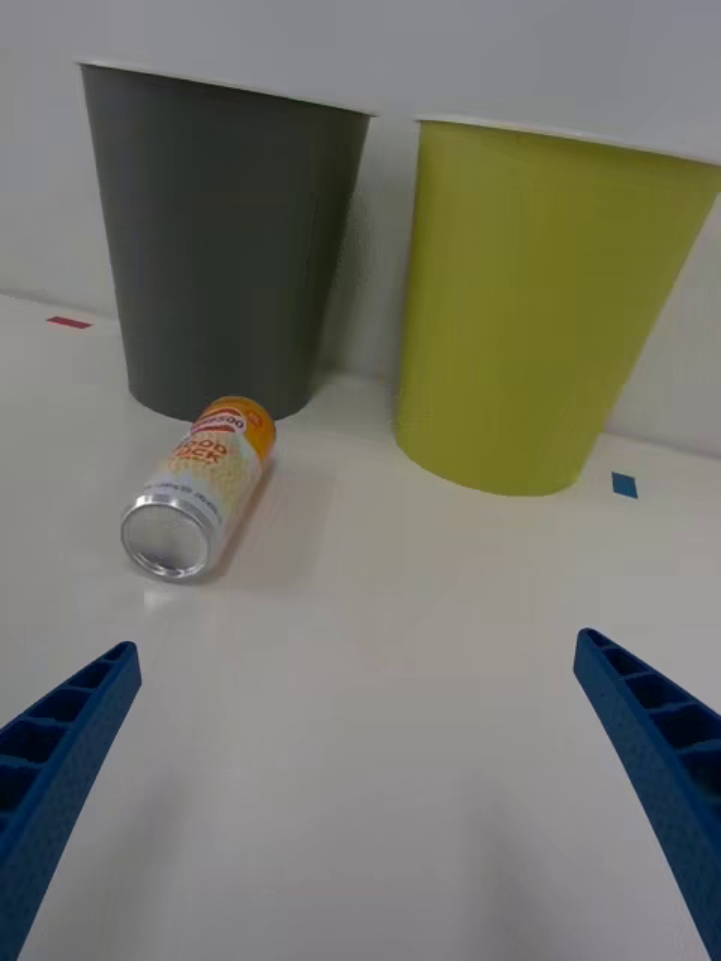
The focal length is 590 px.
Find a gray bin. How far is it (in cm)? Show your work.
Pixel: (224, 237)
Opposite edges: (165, 414), (226, 87)
Span in the image = √((226 - 165)² + (414 - 87)²) = 333 px
True span ≈ 22.9 cm
Distance = focal length × true span / span in the image = 590 × 22.9 / 333 = 40.6 cm
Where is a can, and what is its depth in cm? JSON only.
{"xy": [194, 505], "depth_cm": 28.7}
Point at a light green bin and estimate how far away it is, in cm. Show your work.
Pixel: (529, 292)
Opposite edges: (525, 493), (573, 136)
Span in the image = √((573 - 525)² + (493 - 136)²) = 360 px
True span ≈ 23.0 cm
Distance = focal length × true span / span in the image = 590 × 23.0 / 360 = 37.7 cm
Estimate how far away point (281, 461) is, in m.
0.430
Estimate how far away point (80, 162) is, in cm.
55.7
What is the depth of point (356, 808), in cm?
21.9
